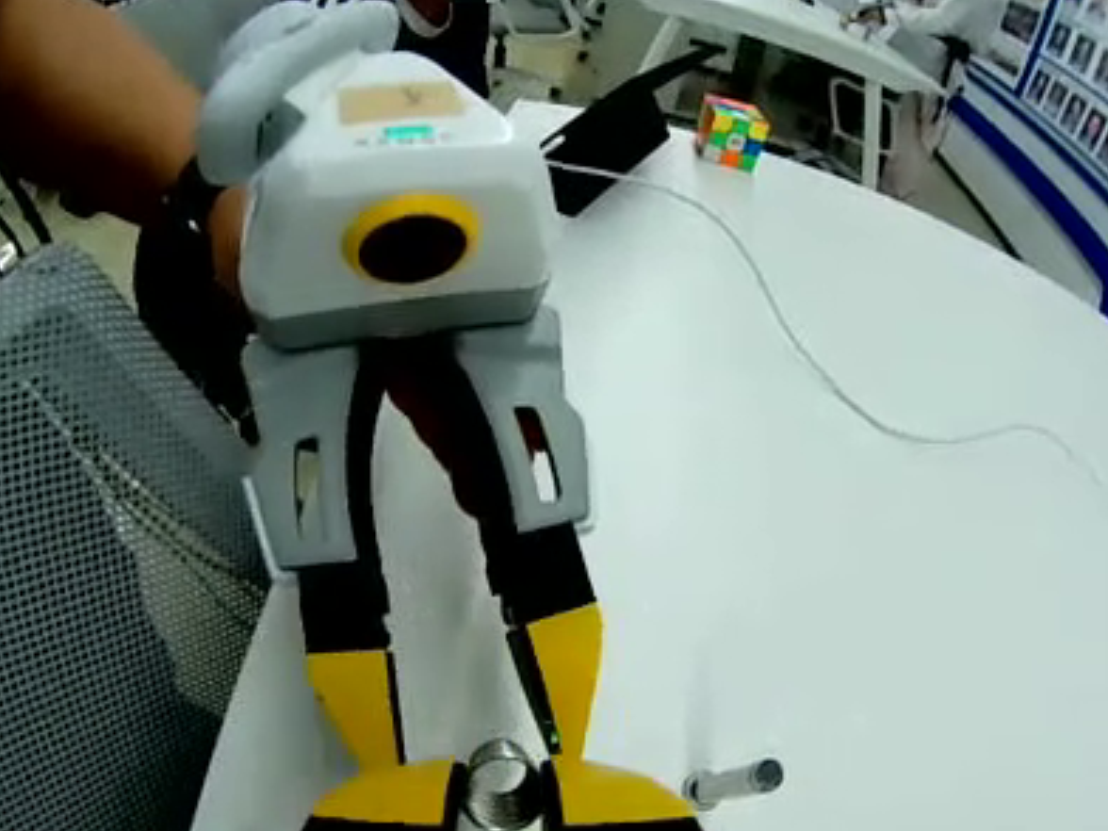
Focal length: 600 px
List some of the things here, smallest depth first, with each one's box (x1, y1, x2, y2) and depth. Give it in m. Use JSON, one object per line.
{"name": "small silver cylinder", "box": [684, 758, 783, 808], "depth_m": 0.192}
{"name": "colorful puzzle cube", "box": [695, 93, 769, 170], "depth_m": 0.473}

